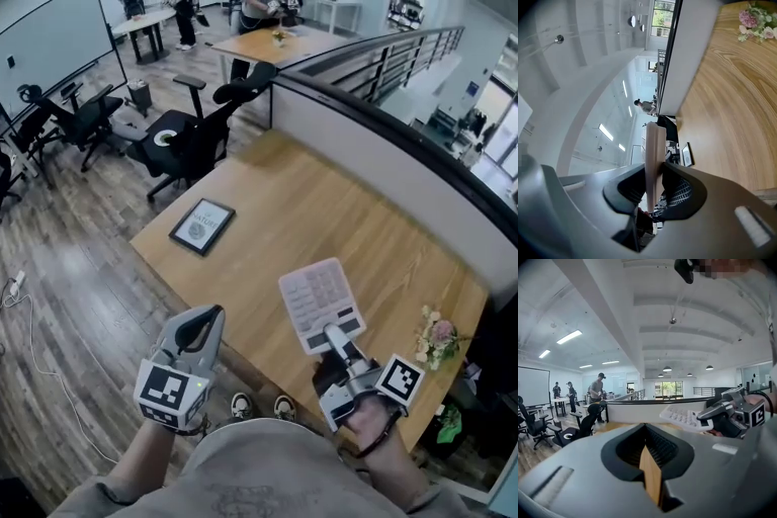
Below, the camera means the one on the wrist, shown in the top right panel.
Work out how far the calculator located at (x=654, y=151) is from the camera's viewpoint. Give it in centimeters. 8.3 cm
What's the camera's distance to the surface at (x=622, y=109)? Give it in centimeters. 588.7 cm
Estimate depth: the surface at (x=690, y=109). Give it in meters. 0.610 m
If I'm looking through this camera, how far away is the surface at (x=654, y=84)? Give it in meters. 5.181 m
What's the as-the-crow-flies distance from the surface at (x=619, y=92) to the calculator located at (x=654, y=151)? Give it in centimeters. 611.1 cm
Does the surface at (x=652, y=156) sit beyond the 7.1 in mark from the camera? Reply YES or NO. NO
